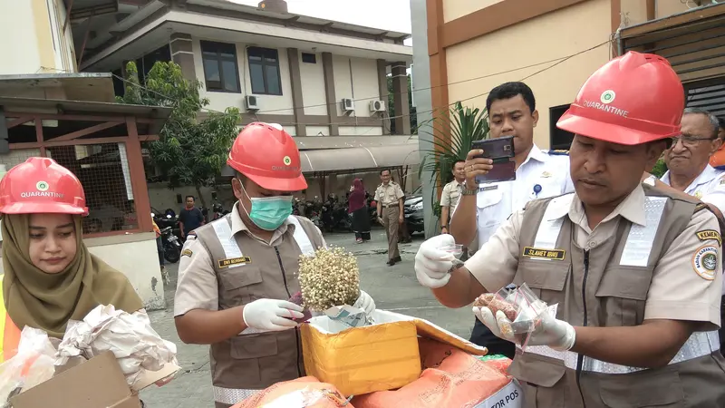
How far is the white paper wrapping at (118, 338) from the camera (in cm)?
134.3
